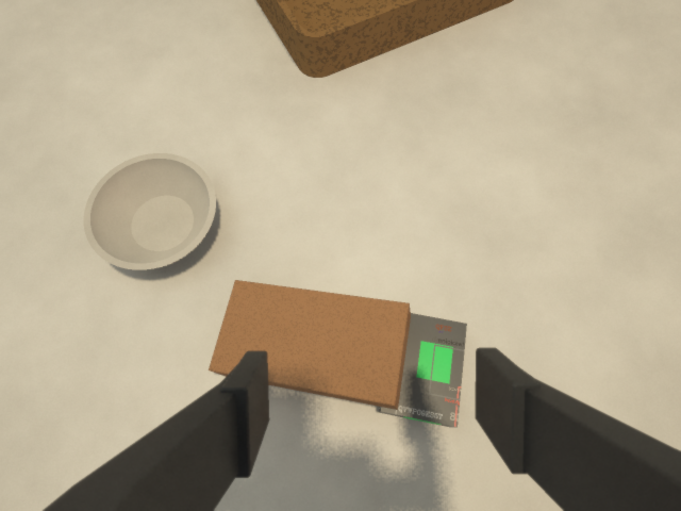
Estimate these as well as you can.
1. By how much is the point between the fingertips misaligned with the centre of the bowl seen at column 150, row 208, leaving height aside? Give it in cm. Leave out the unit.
17.0
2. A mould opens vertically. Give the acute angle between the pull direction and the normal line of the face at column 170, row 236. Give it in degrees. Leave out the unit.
0
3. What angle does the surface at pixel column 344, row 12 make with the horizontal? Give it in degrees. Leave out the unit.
0
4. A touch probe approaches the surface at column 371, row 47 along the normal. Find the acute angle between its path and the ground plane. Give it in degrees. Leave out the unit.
0
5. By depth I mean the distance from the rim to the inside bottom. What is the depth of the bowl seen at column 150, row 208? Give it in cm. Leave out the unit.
2.0
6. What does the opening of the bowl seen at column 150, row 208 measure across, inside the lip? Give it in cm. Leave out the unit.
7.2
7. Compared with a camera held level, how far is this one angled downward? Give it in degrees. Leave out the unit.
68
